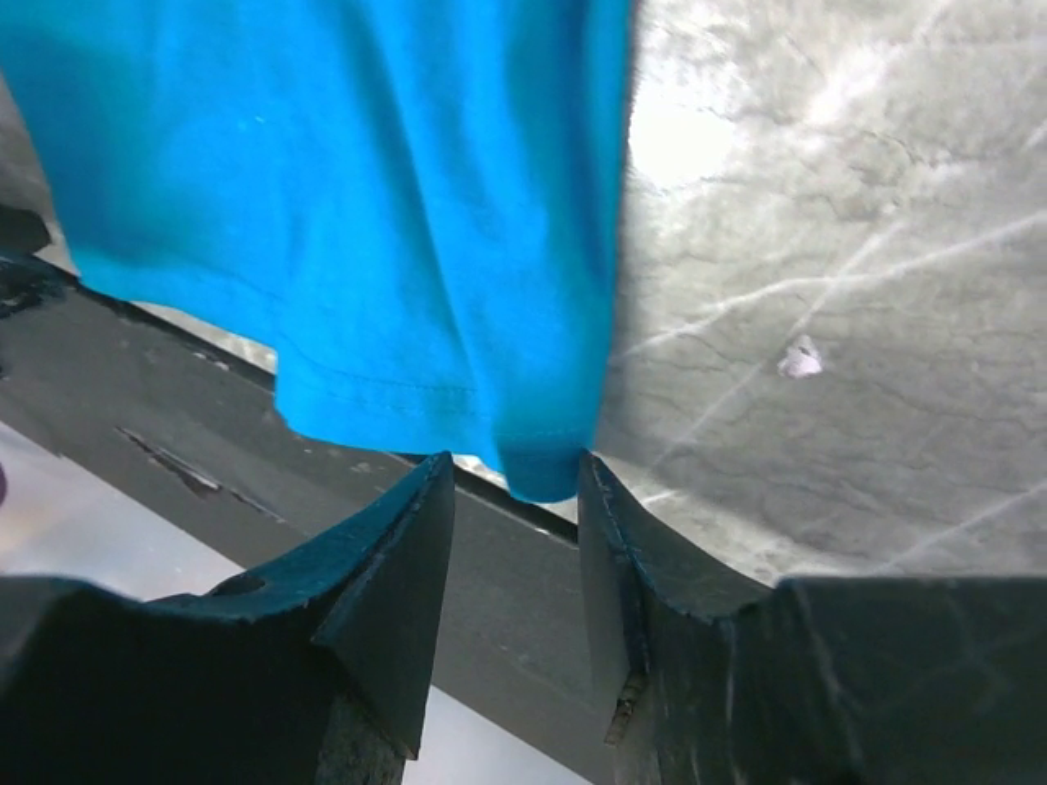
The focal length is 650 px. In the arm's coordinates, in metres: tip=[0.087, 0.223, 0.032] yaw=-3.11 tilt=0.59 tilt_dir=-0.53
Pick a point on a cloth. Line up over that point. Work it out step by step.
Cloth: at (368, 187)
Going straight down, the gripper lands at: (522, 460)
Error right in the picture ~ -0.039 m
Error up in the picture ~ 0.058 m
Picture right, in the arm's axes = (cos(yaw), sin(yaw)) = (cos(-3.11), sin(-3.11)) = (-1.000, -0.032)
Picture up, in the arm's axes = (-sin(yaw), cos(yaw)) = (0.032, -1.000)
Move = error right * picture right + error up * picture up = -0.039 * (-1.000, -0.032) + 0.058 * (0.032, -1.000) = (0.041, -0.057) m
New position = tip + move = (0.087, 0.223) + (0.041, -0.057) = (0.128, 0.166) m
Length of the move = sqrt(0.041**2 + (-0.057)**2) = 0.070 m
Lined up before moving (within 0.02 m)? 0.070 >= 0.02, so no
